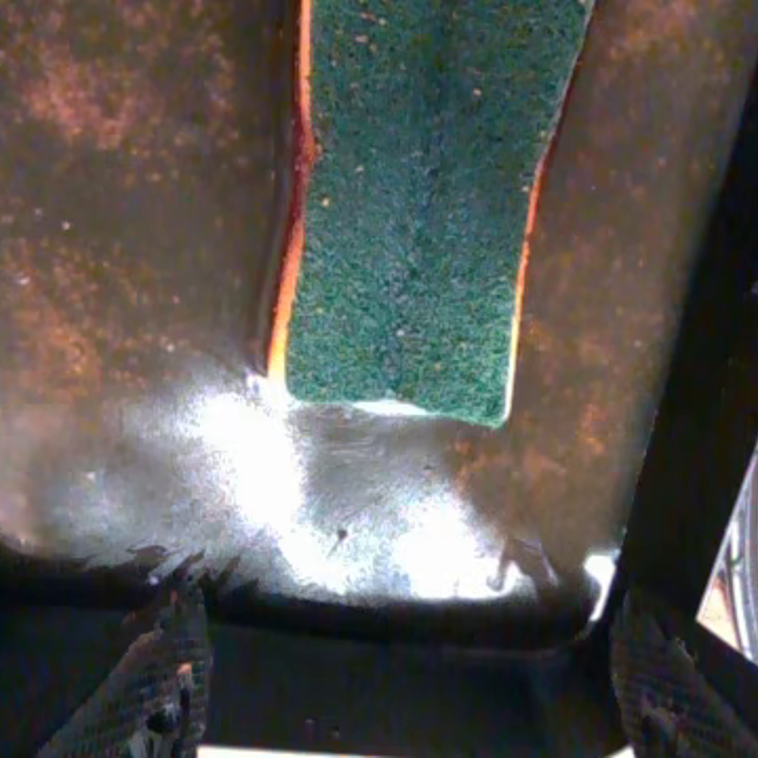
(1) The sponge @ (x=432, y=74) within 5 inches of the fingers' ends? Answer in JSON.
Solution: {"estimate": true}
